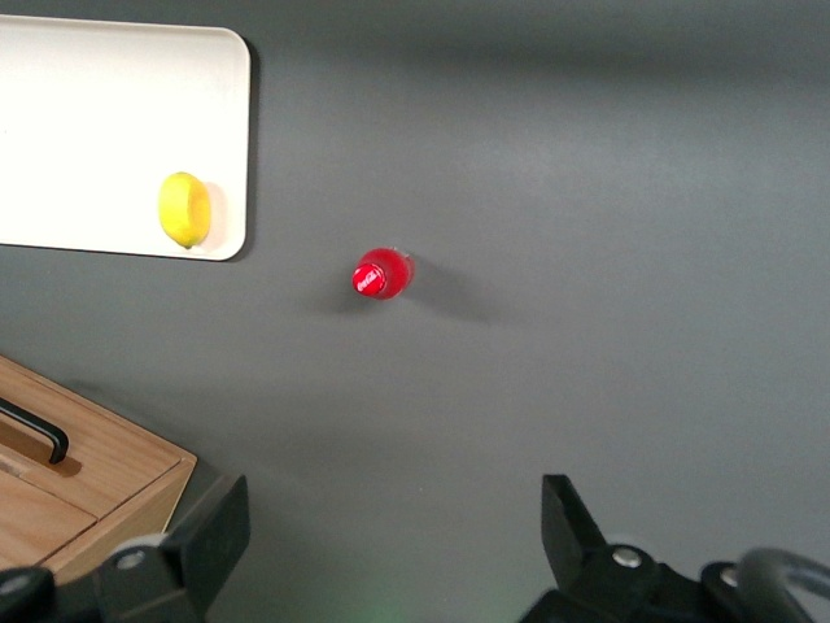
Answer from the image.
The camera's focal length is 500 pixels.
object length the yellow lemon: 8 cm
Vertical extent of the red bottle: 18 cm
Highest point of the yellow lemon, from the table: 6 cm
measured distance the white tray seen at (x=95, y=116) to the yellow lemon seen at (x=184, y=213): 19 cm
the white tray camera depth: 59 cm
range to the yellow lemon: 54 cm
